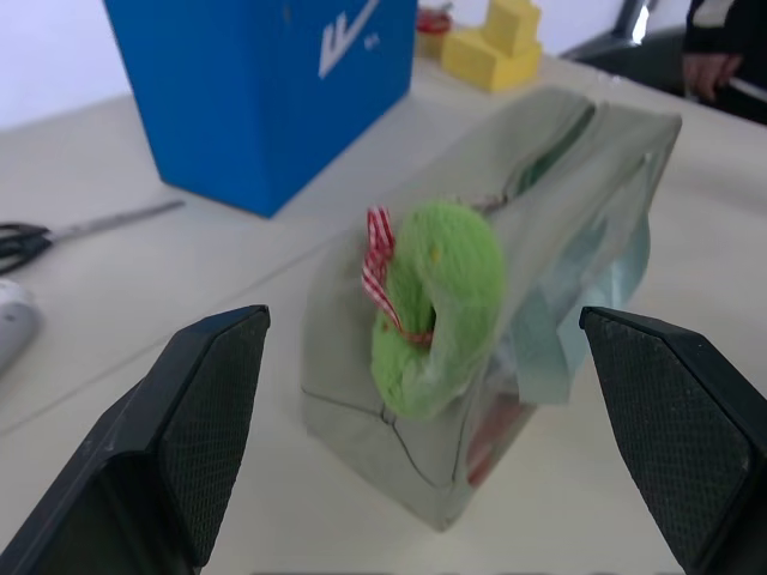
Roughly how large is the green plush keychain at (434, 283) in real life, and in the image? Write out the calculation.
True size ≈ 6.3 cm
Edge pixels: (427, 203), (446, 404)
Apparent size = √((446 − 427)² + (404 − 203)²) = 202 px
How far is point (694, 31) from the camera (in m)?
0.841
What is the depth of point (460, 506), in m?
0.235
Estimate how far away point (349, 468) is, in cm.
25.6
